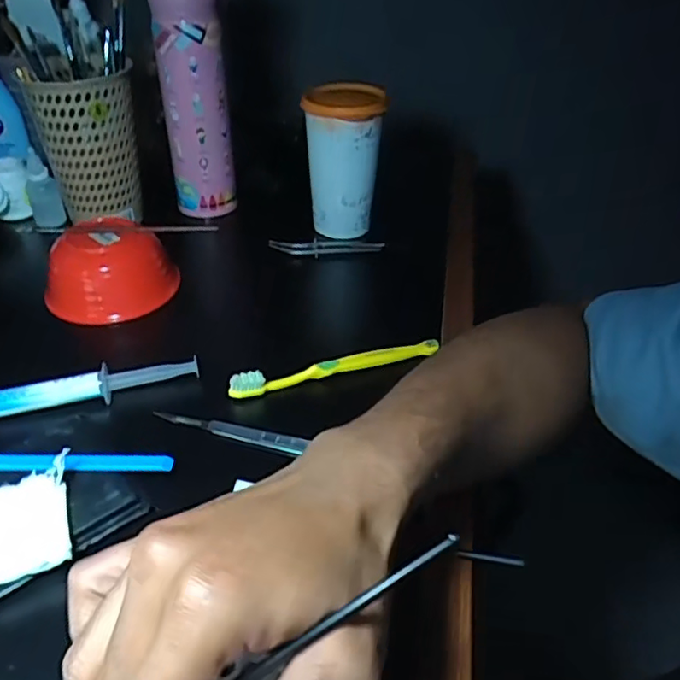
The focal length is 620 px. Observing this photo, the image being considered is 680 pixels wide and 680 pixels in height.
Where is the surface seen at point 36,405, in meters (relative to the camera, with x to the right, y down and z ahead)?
(-0.199, 0.043, 0.393)

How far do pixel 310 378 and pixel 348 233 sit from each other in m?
0.212

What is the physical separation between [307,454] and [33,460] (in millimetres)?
183

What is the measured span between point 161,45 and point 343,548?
1.612ft

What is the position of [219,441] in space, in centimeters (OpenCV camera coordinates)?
(-7.5, 6.4, 38.3)

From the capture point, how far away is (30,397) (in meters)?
0.392

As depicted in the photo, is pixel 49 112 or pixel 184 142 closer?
pixel 49 112

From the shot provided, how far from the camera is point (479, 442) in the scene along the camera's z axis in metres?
0.302

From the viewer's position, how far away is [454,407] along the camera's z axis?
0.299 meters

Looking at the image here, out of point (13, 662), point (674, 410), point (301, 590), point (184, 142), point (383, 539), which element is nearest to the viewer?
point (301, 590)

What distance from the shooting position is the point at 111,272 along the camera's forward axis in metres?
0.480

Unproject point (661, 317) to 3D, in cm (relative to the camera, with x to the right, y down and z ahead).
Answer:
(17.6, -1.2, 34.5)

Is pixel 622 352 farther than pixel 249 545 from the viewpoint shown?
Yes

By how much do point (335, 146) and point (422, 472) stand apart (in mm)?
364

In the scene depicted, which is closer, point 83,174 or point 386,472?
point 386,472

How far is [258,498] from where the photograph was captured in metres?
0.228

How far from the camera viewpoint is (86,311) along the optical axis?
1.574 feet

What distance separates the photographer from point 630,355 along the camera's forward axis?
1.158 ft

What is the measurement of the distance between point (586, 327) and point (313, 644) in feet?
0.882

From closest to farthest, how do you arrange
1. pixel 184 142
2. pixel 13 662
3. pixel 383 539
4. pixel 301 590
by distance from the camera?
pixel 301 590 → pixel 383 539 → pixel 13 662 → pixel 184 142

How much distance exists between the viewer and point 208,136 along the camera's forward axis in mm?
585

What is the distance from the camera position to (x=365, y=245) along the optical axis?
57.0 cm

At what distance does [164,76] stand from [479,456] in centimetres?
45.2
